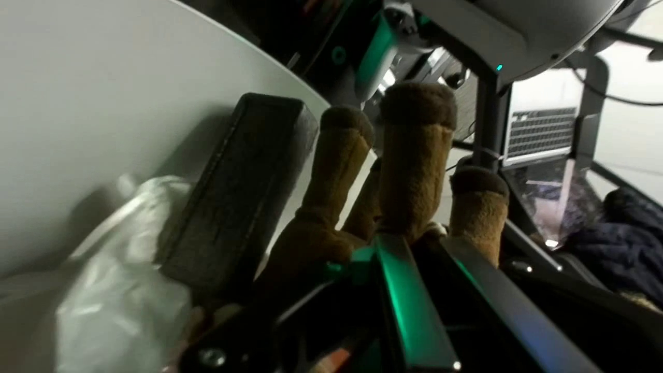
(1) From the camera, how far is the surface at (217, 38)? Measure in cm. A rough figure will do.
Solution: The camera is 26 cm from the surface at (217, 38).
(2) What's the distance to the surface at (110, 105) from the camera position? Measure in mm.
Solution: The depth is 236 mm.
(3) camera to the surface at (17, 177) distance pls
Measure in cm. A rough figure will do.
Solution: It's 22 cm away.
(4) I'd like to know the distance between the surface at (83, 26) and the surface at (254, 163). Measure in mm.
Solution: About 126 mm, straight-line.
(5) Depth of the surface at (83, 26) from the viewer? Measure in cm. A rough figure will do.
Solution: It's about 22 cm away.
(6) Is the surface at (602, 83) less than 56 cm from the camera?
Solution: nope
